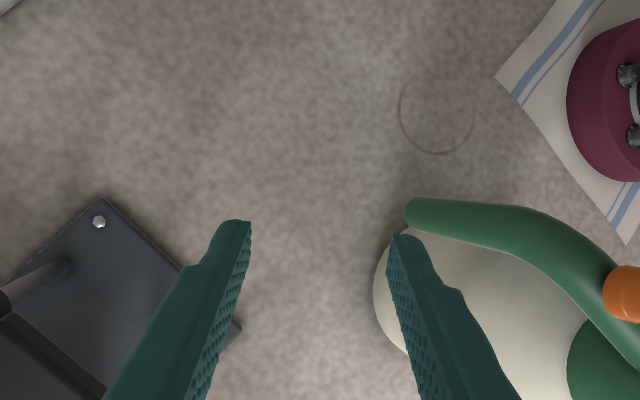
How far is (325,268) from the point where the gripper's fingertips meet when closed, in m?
0.25

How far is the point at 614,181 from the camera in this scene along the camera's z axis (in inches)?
19.35

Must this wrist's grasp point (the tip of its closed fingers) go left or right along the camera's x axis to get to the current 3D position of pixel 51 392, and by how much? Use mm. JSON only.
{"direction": "left", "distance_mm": 118}

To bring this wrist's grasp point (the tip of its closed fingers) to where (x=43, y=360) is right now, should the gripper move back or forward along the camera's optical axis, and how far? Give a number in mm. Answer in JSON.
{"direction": "forward", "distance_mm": 30}

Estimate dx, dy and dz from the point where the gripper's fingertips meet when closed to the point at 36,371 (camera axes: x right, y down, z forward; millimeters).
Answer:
(-123, 57, 29)

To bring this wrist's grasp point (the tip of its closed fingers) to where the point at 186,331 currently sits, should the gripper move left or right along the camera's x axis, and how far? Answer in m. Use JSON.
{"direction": "left", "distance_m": 0.029}

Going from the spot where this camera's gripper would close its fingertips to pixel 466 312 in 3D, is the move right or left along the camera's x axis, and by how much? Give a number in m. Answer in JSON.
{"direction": "right", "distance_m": 0.038}

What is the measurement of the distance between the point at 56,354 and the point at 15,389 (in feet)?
0.06

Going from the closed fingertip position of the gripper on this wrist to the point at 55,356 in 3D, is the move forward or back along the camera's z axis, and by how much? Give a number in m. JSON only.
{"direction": "forward", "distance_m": 0.037}

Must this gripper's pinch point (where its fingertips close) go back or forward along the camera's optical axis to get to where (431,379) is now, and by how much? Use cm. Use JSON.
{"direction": "back", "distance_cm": 6.4}

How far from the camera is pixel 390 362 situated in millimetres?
431

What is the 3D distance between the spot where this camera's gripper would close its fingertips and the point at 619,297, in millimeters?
117

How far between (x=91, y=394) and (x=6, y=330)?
46 millimetres

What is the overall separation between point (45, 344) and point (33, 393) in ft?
0.07

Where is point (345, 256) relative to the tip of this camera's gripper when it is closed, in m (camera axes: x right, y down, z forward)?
(0.024, 0.035, 0.249)

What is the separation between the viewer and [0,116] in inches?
13.53

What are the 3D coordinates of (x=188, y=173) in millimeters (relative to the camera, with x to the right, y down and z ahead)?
(-111, -22, 379)

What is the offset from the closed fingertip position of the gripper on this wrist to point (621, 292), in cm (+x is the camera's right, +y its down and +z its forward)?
(11.6, 1.8, 0.6)

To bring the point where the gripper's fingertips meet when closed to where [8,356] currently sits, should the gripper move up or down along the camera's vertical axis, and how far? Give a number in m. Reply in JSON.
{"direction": "down", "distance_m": 0.049}

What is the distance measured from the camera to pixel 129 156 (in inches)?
14.47
